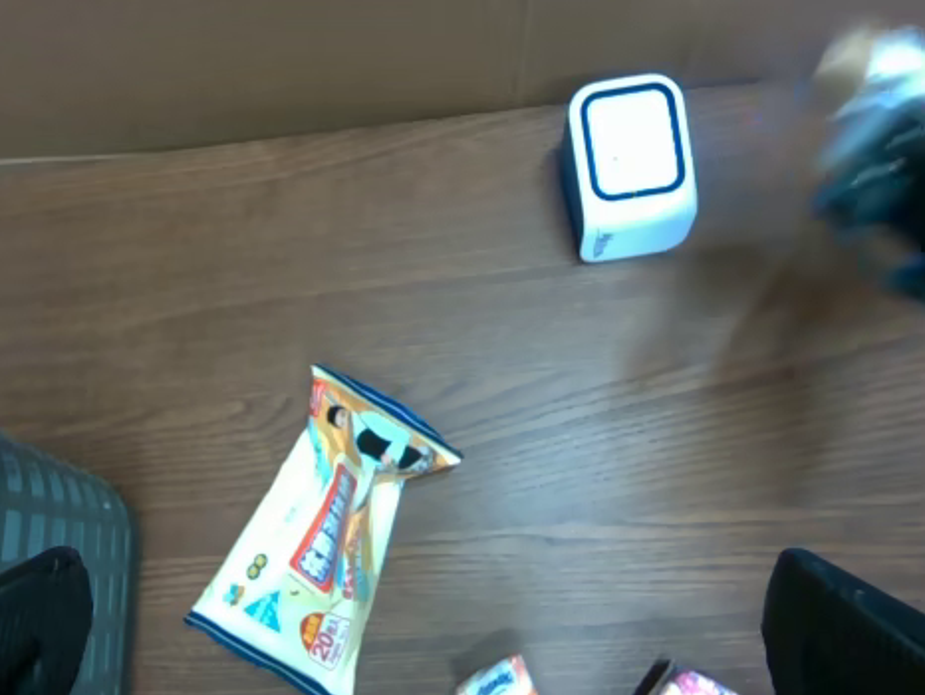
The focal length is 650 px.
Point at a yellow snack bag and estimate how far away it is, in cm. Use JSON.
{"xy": [282, 606], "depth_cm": 46.2}
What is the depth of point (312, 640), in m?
0.45
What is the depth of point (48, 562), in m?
0.09
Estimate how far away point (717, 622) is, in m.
0.46
